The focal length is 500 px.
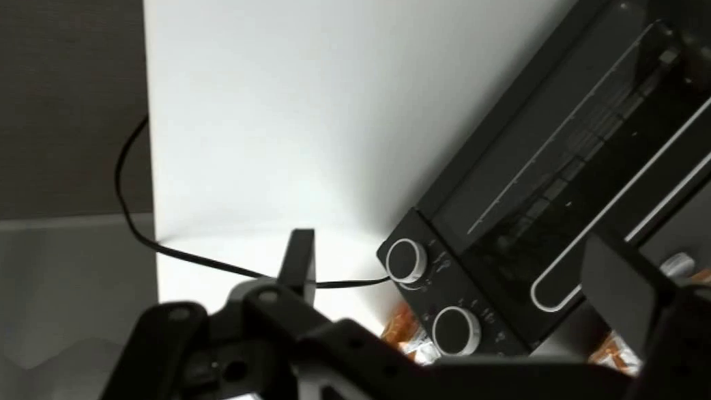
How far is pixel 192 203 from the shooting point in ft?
1.503

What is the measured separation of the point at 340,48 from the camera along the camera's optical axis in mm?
409

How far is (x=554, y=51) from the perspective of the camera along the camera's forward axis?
436 mm

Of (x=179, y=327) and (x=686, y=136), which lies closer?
(x=179, y=327)

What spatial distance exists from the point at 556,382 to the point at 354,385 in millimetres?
37

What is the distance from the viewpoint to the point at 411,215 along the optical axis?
0.509 m

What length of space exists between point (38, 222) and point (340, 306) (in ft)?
3.731

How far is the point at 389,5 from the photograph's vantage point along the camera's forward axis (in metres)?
0.398

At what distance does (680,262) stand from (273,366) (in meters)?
0.360

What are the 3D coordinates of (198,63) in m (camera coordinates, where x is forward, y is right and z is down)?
(0.384, -0.121, -0.105)

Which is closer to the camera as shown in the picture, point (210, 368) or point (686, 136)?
point (210, 368)

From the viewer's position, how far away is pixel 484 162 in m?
0.470

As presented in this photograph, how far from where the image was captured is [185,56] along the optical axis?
377 millimetres

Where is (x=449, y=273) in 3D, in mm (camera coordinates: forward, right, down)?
(461, 86, 67)

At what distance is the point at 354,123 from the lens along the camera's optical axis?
1.494ft

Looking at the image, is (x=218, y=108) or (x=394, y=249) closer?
(x=218, y=108)

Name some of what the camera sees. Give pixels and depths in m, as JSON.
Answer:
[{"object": "oven door", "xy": [571, 151], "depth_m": 0.410}, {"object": "pale bar handle", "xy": [657, 186], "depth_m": 0.345}]

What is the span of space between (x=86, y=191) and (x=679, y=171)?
139.2 cm
